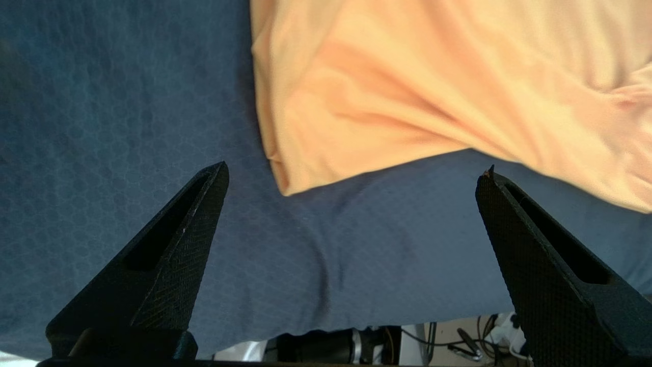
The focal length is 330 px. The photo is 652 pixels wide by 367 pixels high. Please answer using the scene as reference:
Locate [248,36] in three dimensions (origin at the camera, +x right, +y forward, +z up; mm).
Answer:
(-39, 166, 76)

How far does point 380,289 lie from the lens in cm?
27.3

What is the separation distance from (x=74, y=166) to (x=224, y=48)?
0.088 m

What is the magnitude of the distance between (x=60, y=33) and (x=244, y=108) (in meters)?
0.082

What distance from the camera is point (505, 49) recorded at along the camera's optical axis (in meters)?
0.258

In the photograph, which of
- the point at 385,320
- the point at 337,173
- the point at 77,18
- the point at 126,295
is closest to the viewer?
the point at 126,295

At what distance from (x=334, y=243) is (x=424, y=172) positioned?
89 mm

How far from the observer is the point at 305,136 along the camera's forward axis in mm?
186

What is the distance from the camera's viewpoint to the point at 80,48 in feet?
0.472

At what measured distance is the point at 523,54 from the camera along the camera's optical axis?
0.884ft

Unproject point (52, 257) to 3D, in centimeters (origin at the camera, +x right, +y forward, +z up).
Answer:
(-13.2, 15.8, -3.3)

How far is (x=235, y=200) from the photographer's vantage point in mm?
186

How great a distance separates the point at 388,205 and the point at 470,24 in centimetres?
14.2

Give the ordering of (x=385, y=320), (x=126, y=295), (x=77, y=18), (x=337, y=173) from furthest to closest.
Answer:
1. (x=385, y=320)
2. (x=337, y=173)
3. (x=77, y=18)
4. (x=126, y=295)

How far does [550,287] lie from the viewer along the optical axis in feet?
0.262

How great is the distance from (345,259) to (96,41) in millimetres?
188

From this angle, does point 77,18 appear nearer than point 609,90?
Yes

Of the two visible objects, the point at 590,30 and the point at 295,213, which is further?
the point at 590,30

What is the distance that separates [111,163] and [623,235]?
54.8cm

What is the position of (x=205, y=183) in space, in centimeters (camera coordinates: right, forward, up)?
(-3.9, 10.6, 0.1)

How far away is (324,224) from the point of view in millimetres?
221

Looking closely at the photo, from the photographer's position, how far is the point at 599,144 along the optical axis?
35.0 cm

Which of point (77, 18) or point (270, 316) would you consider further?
point (270, 316)
